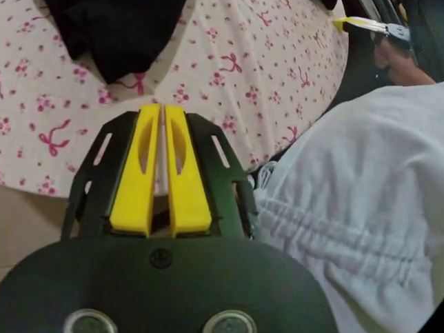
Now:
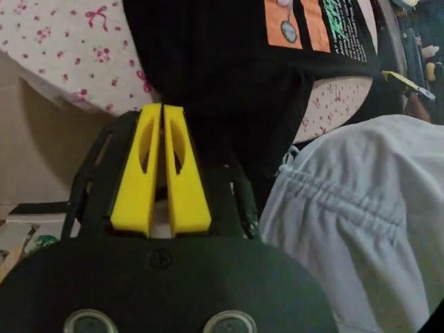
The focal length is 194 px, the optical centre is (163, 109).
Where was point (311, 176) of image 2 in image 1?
[289, 206]
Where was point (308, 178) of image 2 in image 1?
[285, 209]
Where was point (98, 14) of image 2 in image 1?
out of view
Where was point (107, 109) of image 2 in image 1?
[22, 186]
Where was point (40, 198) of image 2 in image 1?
hidden
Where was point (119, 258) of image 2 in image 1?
on the gripper
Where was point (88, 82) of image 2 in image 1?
out of view
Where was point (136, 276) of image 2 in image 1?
on the gripper
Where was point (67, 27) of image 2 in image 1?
out of view
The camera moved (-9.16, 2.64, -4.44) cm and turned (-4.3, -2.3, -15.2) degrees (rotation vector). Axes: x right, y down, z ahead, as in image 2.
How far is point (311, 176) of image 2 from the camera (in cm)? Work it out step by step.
Match in image 1: (289, 206)
Lens distortion: too large to triangulate
Depth: about 20.5 cm
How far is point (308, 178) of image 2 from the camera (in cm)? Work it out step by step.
Match in image 1: (285, 209)
Lens distortion: too large to triangulate
Depth: about 20.7 cm
